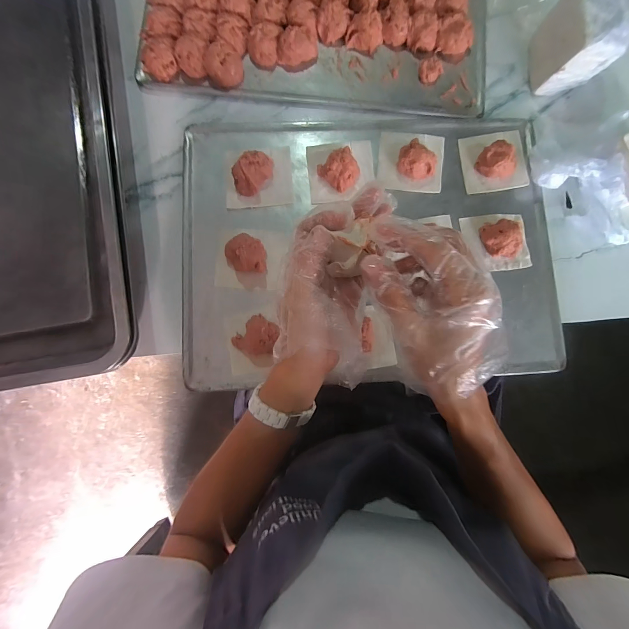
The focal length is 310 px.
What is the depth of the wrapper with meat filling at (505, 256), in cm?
38.2
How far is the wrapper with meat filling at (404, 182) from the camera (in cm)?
39.2
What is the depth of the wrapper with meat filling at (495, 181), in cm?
39.6
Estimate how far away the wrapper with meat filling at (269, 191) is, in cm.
38.2
